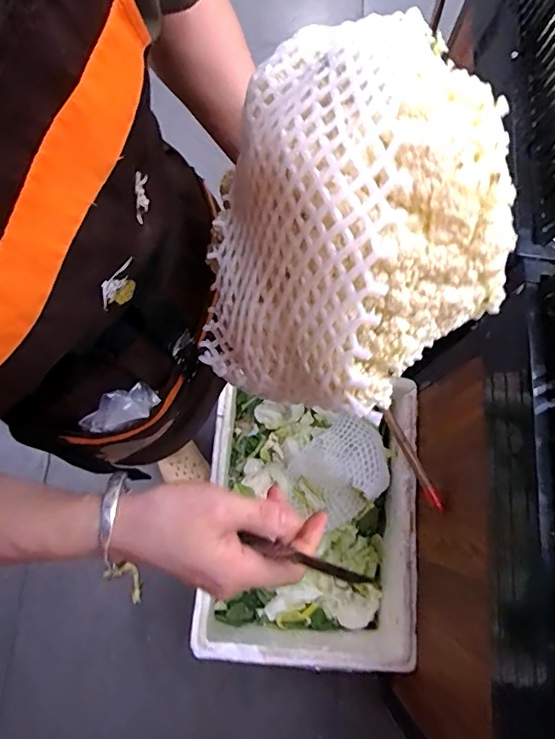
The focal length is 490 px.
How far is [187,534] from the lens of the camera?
29.1 centimetres

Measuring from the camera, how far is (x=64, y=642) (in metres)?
1.157

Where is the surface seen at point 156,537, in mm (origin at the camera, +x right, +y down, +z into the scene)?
(-72, 100, 296)

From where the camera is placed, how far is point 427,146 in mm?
256

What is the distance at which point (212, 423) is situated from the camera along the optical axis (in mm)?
1072

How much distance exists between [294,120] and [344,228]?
0.078 m

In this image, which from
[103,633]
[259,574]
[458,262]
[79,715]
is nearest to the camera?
[458,262]

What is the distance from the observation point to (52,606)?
125.3cm

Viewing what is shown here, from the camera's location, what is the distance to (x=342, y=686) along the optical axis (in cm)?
149.8

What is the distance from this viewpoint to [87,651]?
1.169m

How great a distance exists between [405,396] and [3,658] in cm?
100.9

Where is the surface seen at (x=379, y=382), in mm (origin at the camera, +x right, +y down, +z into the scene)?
(65, 8, 310)

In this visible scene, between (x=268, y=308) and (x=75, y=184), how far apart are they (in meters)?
0.143

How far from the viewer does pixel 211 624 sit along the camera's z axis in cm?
102.7

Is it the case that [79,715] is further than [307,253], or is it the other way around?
[79,715]

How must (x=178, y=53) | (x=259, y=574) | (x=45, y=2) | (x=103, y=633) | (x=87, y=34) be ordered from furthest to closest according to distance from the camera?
(x=103, y=633) > (x=178, y=53) > (x=259, y=574) > (x=87, y=34) > (x=45, y=2)

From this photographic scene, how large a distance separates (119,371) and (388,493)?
32.77 inches

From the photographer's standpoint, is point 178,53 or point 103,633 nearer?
point 178,53

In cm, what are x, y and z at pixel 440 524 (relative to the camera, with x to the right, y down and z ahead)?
(30.7, 29.1, 92.2)

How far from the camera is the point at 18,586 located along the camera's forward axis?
1297mm

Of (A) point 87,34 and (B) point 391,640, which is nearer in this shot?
(A) point 87,34

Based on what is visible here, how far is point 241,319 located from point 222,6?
0.842 feet

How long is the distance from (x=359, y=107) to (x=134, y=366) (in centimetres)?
29.6
